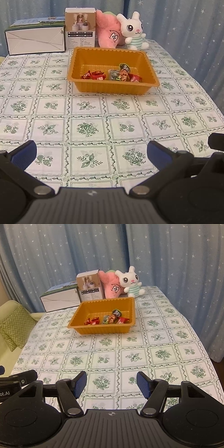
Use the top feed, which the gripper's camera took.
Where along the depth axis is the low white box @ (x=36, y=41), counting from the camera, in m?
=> Roughly 0.672 m from the viewpoint.
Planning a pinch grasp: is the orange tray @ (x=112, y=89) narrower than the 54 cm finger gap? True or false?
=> True
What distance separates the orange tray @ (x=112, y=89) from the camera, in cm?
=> It's about 49.8 cm away.
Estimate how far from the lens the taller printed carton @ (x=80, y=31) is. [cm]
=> About 68.5 cm.
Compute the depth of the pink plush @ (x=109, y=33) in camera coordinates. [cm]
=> The pink plush @ (x=109, y=33) sits about 70.8 cm away.
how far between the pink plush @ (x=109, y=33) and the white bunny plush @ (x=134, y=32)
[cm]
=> Estimated: 11.1 cm.
